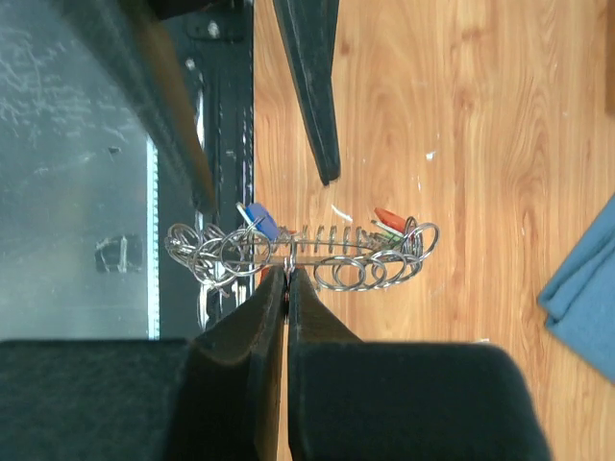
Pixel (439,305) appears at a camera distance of 19.1 in.
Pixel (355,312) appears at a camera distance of 18.8 in.
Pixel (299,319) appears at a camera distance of 3.6 in.
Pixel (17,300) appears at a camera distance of 17.8 in.
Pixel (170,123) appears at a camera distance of 3.8 in.
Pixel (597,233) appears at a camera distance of 19.3 in.
